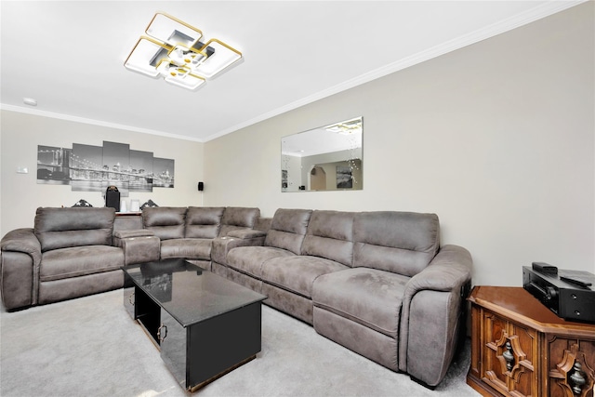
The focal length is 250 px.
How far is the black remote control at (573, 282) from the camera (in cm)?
127.1
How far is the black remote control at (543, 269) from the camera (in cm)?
148.9
